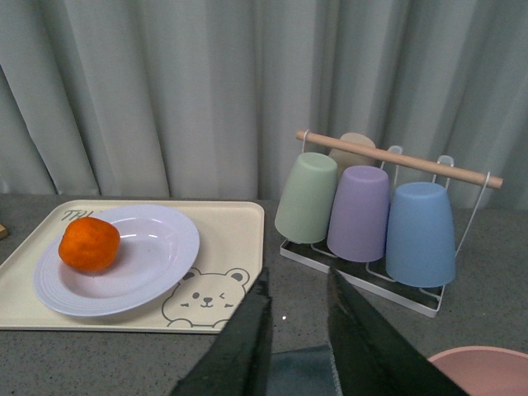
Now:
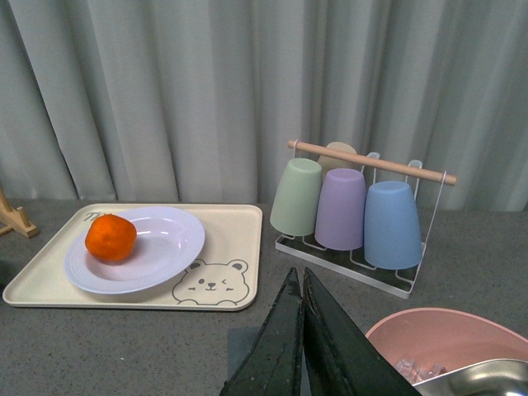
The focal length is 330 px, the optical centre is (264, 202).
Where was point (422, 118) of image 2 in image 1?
[447, 105]
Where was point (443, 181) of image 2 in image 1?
[486, 184]
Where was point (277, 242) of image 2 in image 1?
[282, 248]
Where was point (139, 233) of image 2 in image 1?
[123, 237]
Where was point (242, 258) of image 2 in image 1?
[243, 267]
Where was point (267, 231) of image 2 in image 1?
[270, 233]
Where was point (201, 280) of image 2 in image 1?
[196, 294]
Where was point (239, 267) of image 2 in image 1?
[239, 278]
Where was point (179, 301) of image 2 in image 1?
[170, 321]
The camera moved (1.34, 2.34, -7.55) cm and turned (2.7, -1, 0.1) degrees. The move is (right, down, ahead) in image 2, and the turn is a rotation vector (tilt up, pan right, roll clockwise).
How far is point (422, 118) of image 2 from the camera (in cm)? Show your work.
Same point in image 1: (447, 105)
Lens distortion: small
Corrected for the turn = (447, 105) rotated by (-2.7, 1, -0.1) degrees = (452, 120)
Parallax in x = 452 - 422 = 30 px
Pixels from centre = 452 - 264 = 188 px
Depth = (focal length × move right - pixels from centre × move ahead) / parallax = (330 × 1.34 - 188 × (-7.55)) / 30 = (442.2 - (-1419.4)) / 30 = 1861.6 / 30 = 62.1 cm
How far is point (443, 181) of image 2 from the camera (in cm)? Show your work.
Same point in image 1: (486, 184)
Lens distortion: small
Corrected for the turn = (486, 184) rotated by (-2.7, 1, -0.1) degrees = (494, 199)
Parallax in x = 494 - 443 = 51 px
Pixels from centre = 494 - 264 = 230 px
Depth = (focal length × move right - pixels from centre × move ahead) / parallax = (330 × 1.34 - 230 × (-7.55)) / 51 = (442.2 - (-1736.5)) / 51 = 2178.7 / 51 = 42.7 cm
